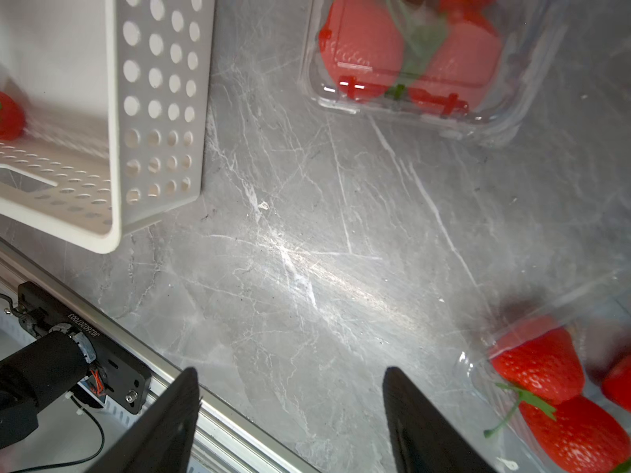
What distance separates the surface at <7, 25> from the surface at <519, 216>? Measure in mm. Roughly 419 mm in a straight line.
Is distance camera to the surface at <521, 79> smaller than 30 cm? yes
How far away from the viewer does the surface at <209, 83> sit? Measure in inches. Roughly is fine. Looks like 7 in.
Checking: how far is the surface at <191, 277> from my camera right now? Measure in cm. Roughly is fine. 23 cm.
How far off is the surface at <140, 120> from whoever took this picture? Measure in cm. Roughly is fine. 13 cm, roughly.
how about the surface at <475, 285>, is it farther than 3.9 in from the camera yes
